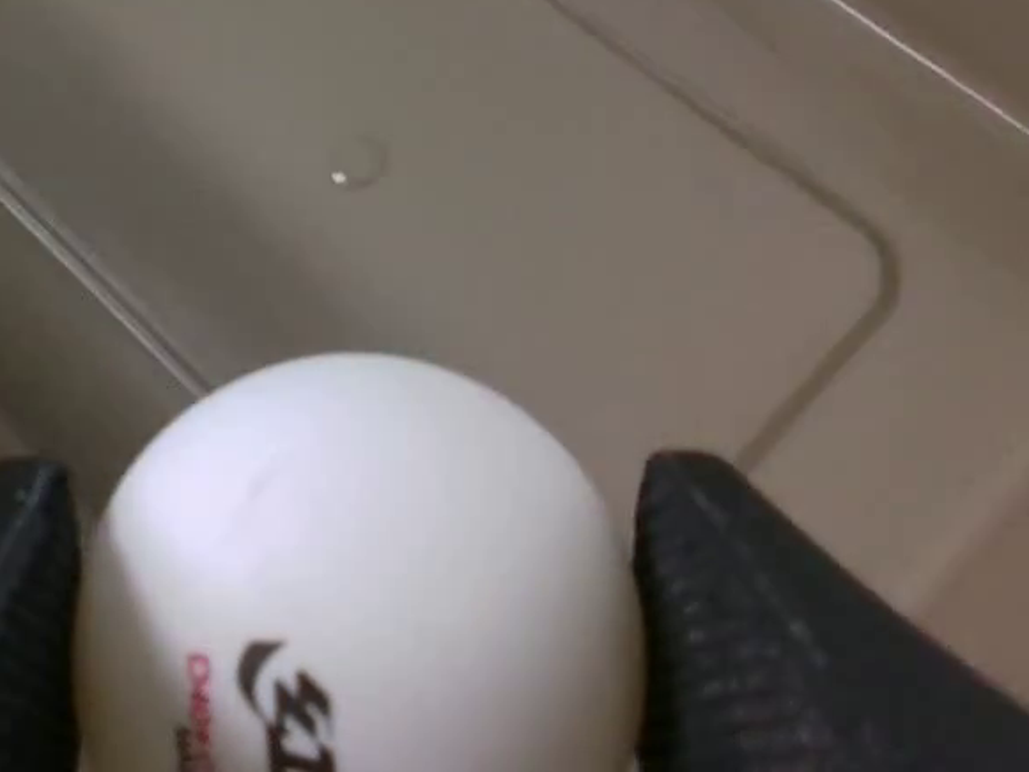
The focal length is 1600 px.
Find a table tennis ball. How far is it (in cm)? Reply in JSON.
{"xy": [356, 601], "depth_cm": 9.6}
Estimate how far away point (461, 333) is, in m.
0.283
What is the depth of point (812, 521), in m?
0.260
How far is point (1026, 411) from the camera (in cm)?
26.2
